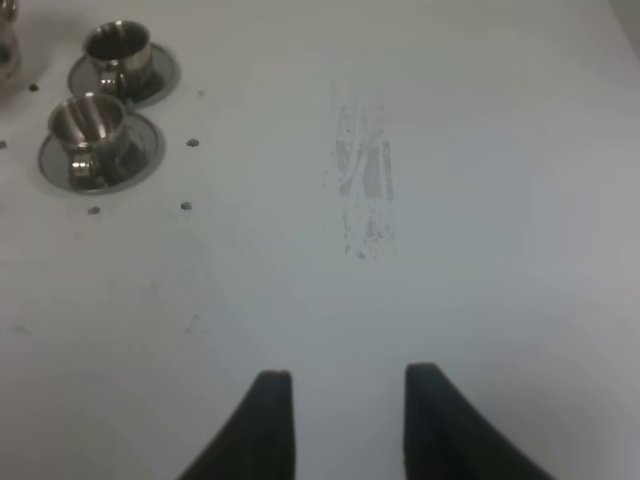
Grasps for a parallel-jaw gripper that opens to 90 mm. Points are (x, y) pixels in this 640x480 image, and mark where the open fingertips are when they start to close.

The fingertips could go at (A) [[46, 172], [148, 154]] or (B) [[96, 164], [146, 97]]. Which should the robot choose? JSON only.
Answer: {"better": "A", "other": "finger_hits_object"}

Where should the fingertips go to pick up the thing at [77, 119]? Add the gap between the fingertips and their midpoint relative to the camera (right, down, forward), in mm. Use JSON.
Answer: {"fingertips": [[34, 156], [142, 173]], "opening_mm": 89, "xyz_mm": [-174, -60, 460]}

